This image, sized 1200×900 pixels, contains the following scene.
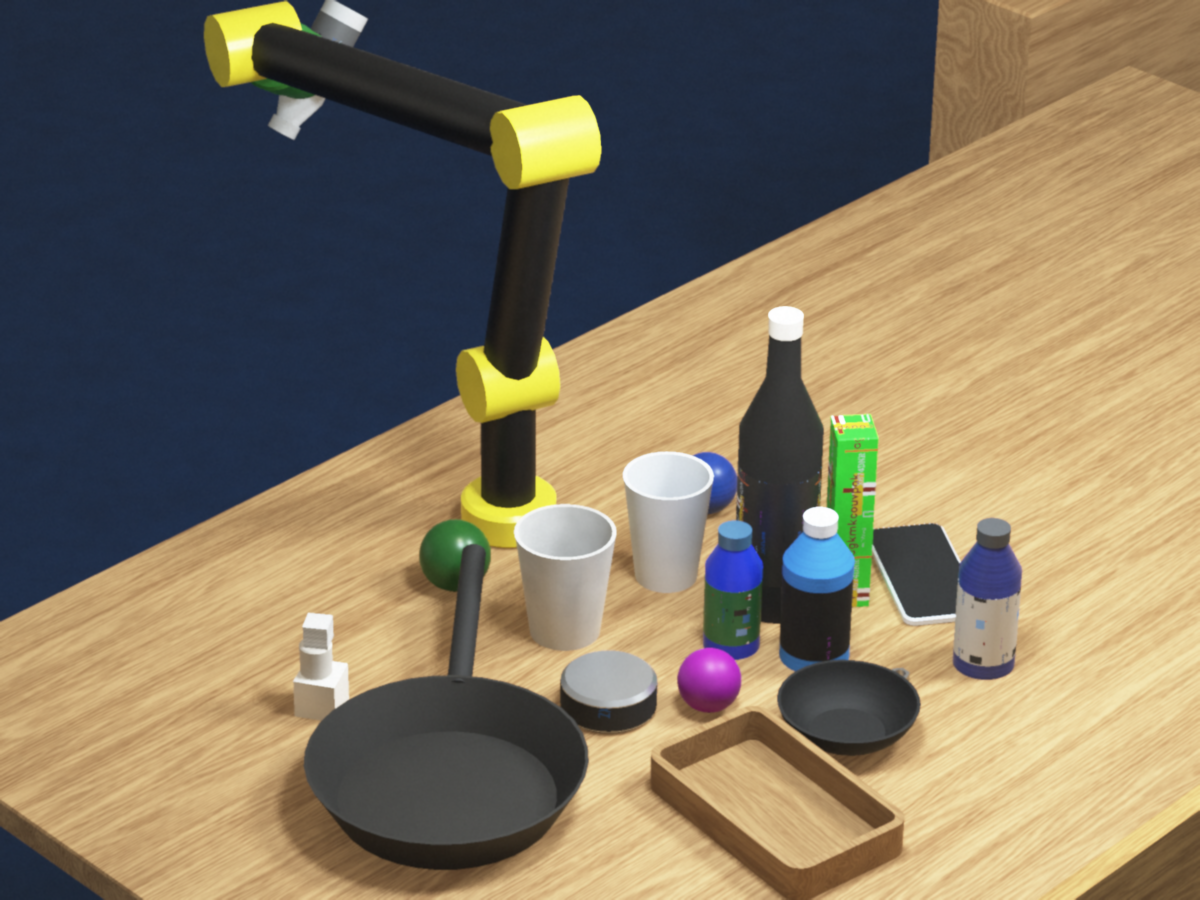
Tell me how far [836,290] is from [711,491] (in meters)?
0.489

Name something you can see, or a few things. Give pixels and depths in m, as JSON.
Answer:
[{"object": "block", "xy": [318, 631], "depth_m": 3.087}, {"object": "bowl", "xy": [849, 706], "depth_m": 3.137}]

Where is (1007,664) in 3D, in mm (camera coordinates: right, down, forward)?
(363, 191, 3182)

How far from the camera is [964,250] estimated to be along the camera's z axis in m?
3.874

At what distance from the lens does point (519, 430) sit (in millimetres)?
3312

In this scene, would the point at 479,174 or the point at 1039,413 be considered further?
the point at 479,174

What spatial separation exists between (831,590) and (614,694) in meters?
0.215

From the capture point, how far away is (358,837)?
2.943 m

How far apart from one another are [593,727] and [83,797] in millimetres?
442

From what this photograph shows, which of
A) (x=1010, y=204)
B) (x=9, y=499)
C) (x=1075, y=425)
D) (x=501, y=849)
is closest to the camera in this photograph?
(x=501, y=849)

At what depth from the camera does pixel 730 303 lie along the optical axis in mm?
3769

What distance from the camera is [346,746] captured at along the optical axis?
10.031ft

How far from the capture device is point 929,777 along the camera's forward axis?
305.7 centimetres

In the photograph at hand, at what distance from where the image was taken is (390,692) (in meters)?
3.090

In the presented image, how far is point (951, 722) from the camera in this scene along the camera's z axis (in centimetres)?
312.6

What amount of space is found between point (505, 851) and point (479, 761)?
142 millimetres

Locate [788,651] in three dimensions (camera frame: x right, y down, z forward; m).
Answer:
(0.168, 0.180, 3.187)

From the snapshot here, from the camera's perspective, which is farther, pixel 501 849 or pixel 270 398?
pixel 270 398
